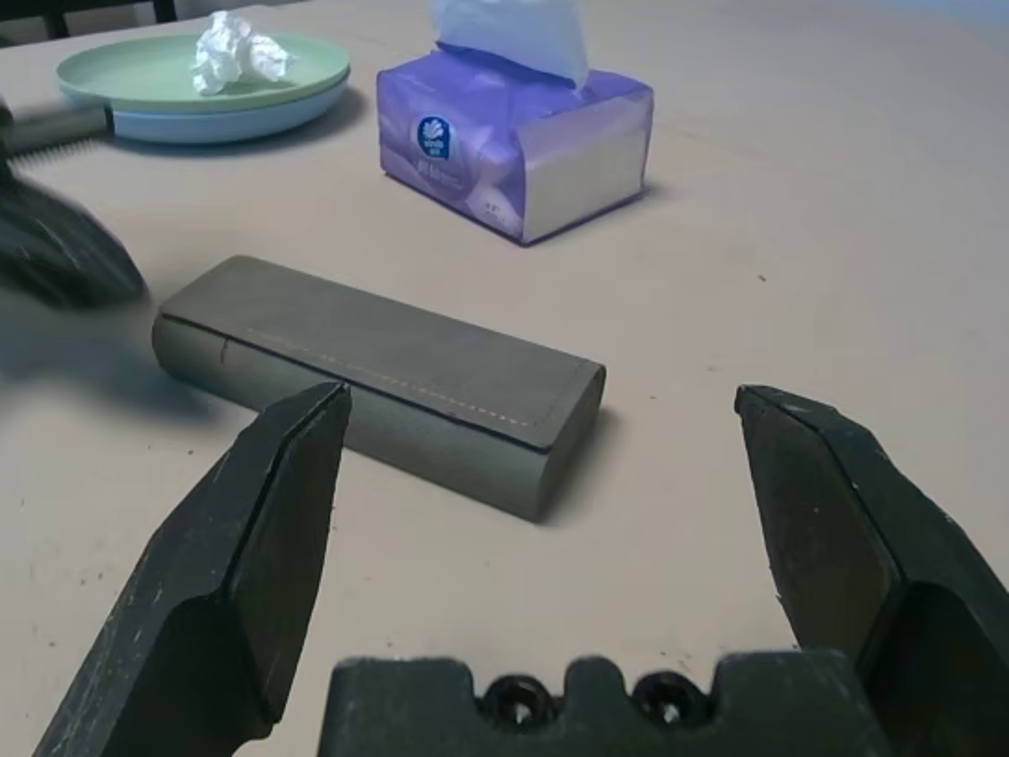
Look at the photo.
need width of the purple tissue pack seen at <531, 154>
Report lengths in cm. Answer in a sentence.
The estimated width of the purple tissue pack seen at <531, 154> is 8.4 cm.
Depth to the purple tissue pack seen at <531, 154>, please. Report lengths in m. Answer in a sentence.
From where the picture was taken, the purple tissue pack seen at <531, 154> is about 0.335 m away.
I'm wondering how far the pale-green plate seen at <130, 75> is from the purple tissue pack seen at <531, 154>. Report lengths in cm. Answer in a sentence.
The estimated distance from the pale-green plate seen at <130, 75> to the purple tissue pack seen at <531, 154> is 34.3 cm.
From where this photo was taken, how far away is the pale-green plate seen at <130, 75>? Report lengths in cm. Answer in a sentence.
In camera coordinates, the pale-green plate seen at <130, 75> has a depth of 51.7 cm.
